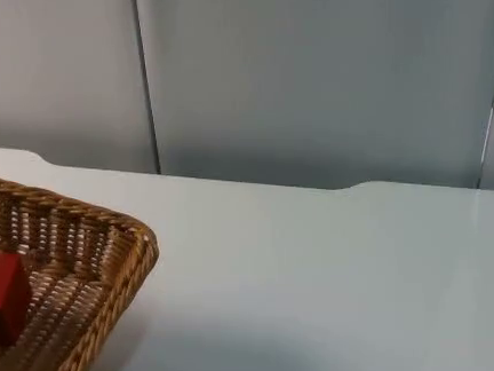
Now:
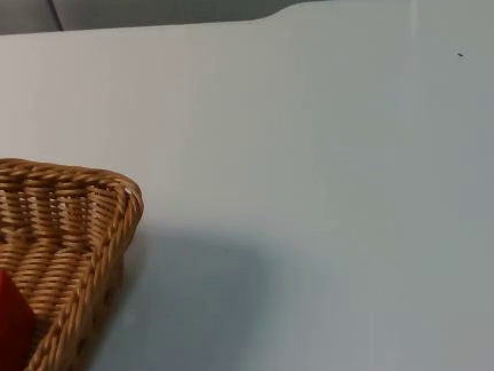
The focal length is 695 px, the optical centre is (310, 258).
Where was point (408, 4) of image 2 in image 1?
[473, 195]
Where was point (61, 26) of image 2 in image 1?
[159, 170]
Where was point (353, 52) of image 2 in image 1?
[419, 231]
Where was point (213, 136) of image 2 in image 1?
[282, 289]
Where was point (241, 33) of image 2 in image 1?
[319, 200]
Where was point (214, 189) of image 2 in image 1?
[277, 338]
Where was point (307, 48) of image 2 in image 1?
[376, 222]
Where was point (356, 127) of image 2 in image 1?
[414, 300]
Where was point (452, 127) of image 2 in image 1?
out of view
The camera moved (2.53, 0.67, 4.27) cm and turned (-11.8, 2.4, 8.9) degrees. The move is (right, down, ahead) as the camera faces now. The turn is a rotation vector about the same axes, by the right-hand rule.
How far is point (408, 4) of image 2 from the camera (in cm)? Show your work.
In image 1: (473, 195)
Lens distortion: small
With the camera's turn undone = (473, 195) rotated by (11.8, -2.4, -8.9) degrees = (426, 24)
Disparity in y = 24 - 4 = 20 px
Pixels from centre = 24 - 258 = -234 px
Depth = (focal length * move down - pixels from centre * move ahead) / disparity = (695 * 0.67 - (-234) * 4.27) / 20 = (465.65 - (-999.18)) / 20 = 1464.83 / 20 = 73.2 cm
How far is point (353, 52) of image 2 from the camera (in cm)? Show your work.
In image 1: (419, 231)
Lens distortion: small
With the camera's turn undone = (419, 231) rotated by (11.8, -2.4, -8.9) degrees = (375, 71)
Disparity in x = 375 - 353 = 22 px
Pixels from centre = 375 - 310 = 65 px
Depth = (focal length * move right - pixels from centre * move ahead) / disparity = (695 * 2.53 - 65 * 4.27) / 22 = (1758.35 - 277.55) / 22 = 1480.8 / 22 = 67.3 cm
